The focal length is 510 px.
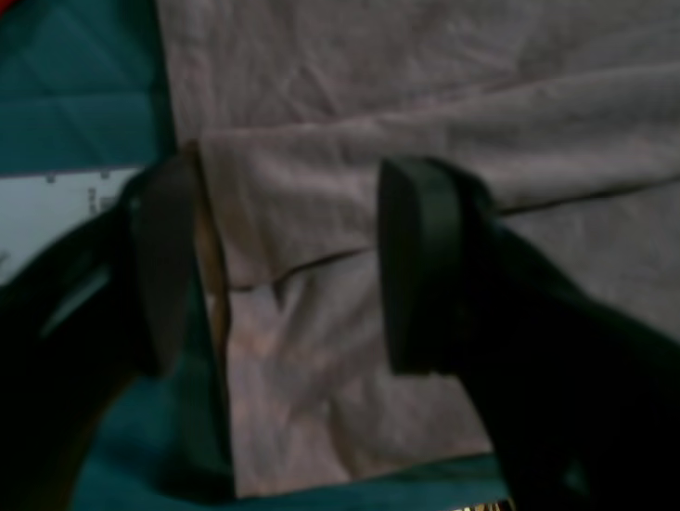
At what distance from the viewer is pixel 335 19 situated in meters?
0.215

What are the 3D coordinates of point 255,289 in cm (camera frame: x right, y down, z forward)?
(-3.6, 1.4, 21.2)

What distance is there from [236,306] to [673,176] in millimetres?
190

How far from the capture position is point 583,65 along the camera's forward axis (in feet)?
0.713

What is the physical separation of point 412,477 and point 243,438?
0.073 meters

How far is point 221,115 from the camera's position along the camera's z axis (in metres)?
0.213

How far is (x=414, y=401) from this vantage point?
0.700 ft

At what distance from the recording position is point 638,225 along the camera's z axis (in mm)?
218

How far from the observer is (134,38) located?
214 millimetres

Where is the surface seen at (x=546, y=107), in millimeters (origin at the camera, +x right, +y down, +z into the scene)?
(86, -62, 216)

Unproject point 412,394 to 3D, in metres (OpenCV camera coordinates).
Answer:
(0.029, 0.057, 0.213)

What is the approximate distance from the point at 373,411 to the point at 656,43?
195mm

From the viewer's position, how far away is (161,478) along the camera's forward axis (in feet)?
0.701

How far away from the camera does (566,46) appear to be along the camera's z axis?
8.55 inches

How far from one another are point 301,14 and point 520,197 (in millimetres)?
121

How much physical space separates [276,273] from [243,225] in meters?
0.025

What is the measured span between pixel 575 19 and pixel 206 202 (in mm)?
174

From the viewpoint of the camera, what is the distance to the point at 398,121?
0.214 meters
